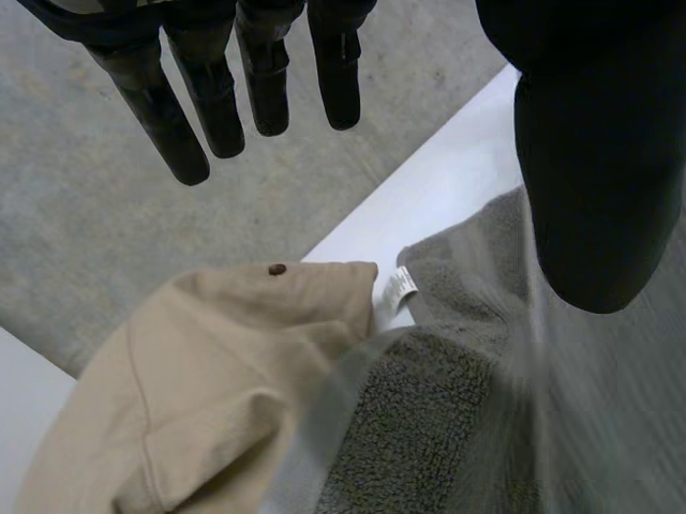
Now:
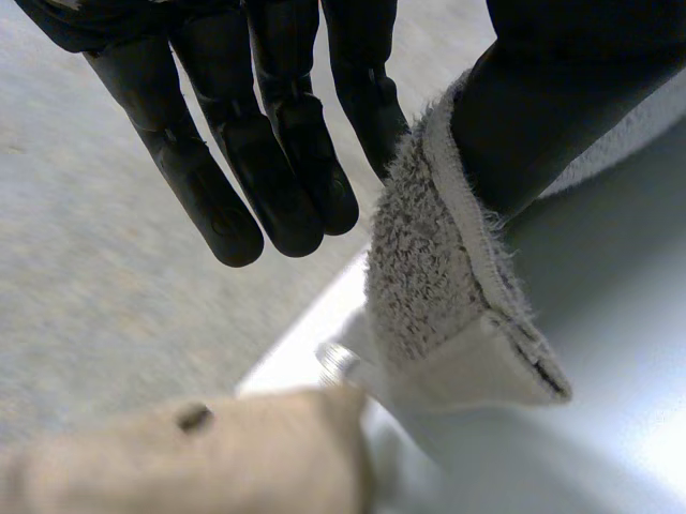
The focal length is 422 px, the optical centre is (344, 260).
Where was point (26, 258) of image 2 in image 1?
[108, 181]
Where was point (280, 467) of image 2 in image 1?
[327, 295]
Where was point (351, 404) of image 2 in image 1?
[367, 269]
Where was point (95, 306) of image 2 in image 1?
[157, 223]
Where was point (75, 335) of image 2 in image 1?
[141, 245]
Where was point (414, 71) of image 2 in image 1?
[419, 49]
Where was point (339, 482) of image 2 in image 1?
[359, 307]
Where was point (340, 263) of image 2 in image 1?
[347, 205]
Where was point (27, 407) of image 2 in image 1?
[105, 296]
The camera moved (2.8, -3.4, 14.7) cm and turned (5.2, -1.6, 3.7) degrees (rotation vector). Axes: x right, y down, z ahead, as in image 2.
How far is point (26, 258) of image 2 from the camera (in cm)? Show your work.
Same point in image 1: (108, 181)
Lens distortion: small
With the camera's turn undone = (108, 181) rotated by (-5.2, 1.6, -3.7) degrees = (122, 235)
Shift in x = 122 − 26 = 96 px
Pixels from centre = 122 − 344 = -222 px
Depth = (focal length × move right − pixels from centre × move ahead) ÷ shift = (422 × 2.8 − (-222) × 14.7) ÷ 96 = (1181.6 − (-3263.4)) ÷ 96 = 4445 ÷ 96 = 46.3 cm
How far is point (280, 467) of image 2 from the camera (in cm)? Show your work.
Same point in image 1: (327, 295)
Lens distortion: small
With the camera's turn undone = (327, 295) rotated by (-5.2, 1.6, -3.7) degrees = (342, 335)
Shift in y = 335 − 467 = -132 px
Pixels from centre = 335 − 260 = 75 px
Depth = (focal length × move down − pixels from centre × move ahead) ÷ shift = (422 × (-3.4) − 75 × 14.7) ÷ (-132) = (-1434.8 − 1102.5) ÷ (-132) = -2537.3 ÷ (-132) = 19.2 cm
